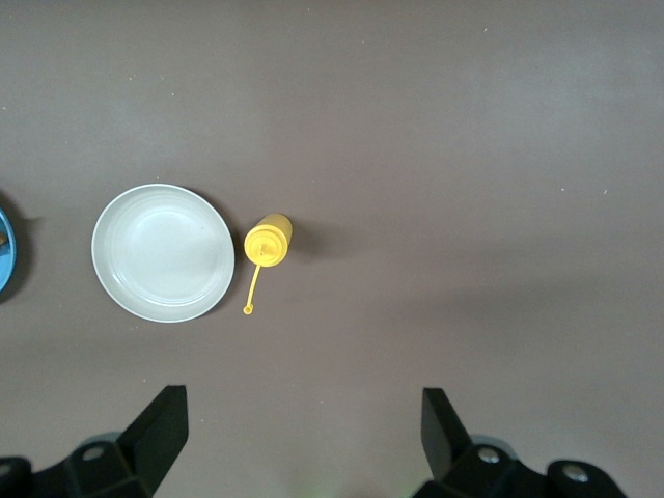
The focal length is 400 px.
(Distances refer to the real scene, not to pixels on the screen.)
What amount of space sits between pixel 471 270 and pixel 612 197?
232mm

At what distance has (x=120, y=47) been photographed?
0.529 m

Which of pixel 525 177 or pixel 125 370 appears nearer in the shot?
pixel 525 177

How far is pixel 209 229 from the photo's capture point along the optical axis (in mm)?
573

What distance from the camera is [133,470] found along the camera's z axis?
0.111 metres

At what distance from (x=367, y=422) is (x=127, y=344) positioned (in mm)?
397

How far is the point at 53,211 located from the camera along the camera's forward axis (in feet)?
1.869

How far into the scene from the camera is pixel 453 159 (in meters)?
0.569

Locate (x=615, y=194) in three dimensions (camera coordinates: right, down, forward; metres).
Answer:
(0.414, -0.083, 0.586)

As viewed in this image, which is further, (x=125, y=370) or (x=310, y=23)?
(x=125, y=370)

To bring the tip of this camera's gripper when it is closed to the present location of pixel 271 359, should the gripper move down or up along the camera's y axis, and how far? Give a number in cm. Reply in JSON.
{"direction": "down", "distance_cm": 10.9}

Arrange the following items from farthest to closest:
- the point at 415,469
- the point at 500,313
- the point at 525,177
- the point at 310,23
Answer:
the point at 415,469 > the point at 500,313 > the point at 525,177 > the point at 310,23

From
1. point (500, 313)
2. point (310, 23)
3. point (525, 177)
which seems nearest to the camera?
point (310, 23)

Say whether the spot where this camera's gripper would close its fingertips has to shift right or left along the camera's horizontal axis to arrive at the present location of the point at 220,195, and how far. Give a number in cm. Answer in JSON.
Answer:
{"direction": "left", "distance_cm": 15.2}

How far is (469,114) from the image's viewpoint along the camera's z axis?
1.831 feet

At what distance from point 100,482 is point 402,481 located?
0.689 meters

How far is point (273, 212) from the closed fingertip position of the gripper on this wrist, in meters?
0.436

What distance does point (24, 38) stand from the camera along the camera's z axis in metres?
0.525

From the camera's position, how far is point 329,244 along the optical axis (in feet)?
1.926

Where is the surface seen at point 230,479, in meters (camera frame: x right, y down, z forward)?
(-0.173, 0.382, 0.663)

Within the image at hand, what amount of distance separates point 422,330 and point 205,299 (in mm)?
329

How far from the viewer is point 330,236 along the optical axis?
58.5 cm

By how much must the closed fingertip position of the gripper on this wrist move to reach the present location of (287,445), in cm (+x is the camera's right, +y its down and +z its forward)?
(-6.6, 25.9, 48.9)

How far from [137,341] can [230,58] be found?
436 millimetres

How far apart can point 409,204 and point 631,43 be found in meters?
0.372

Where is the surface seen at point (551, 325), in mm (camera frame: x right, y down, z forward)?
(339, 117, 623)

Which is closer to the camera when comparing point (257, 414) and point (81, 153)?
point (81, 153)
